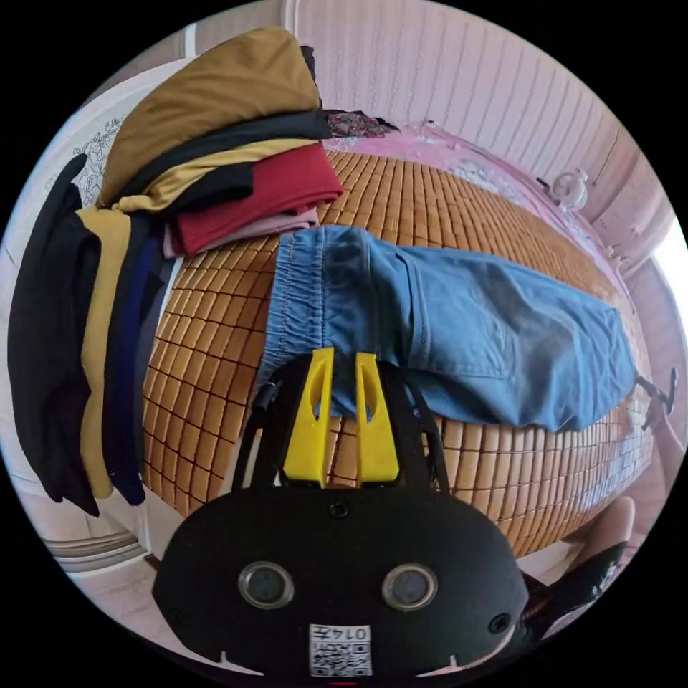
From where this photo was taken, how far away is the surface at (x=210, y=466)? It's roughly 18.9 cm from the lens.
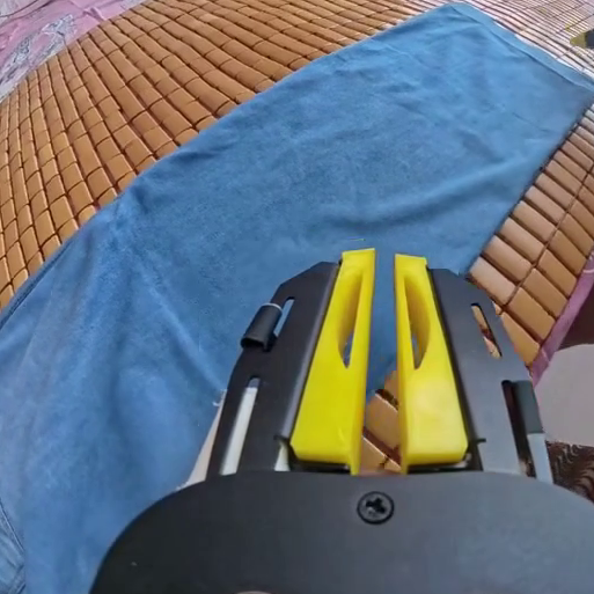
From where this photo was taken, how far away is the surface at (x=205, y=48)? It's roughly 41.2 cm from the lens.
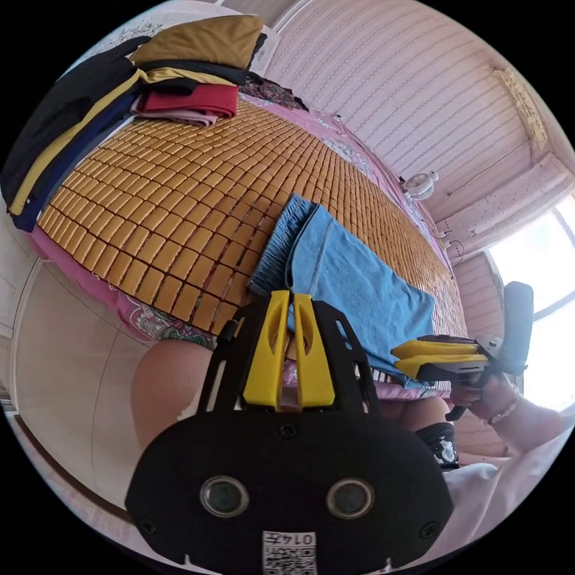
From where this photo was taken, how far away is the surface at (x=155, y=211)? It's roughly 23.0 cm from the lens.
